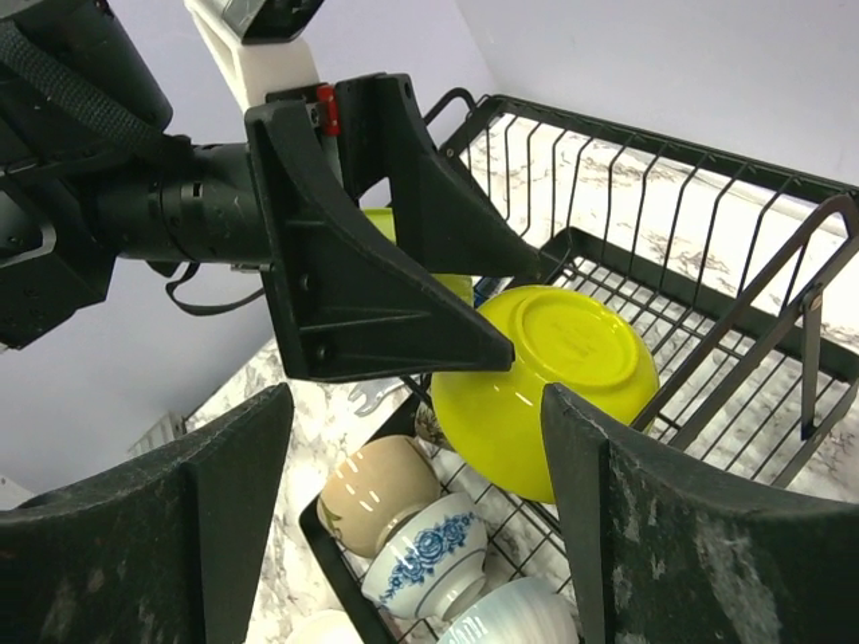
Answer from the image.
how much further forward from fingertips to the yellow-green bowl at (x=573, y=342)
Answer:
Roughly 2.6 inches
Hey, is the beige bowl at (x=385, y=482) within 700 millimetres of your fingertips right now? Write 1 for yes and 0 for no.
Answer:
1
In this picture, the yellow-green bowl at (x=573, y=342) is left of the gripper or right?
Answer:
Right
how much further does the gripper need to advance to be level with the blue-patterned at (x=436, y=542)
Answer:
Roughly 1.9 inches
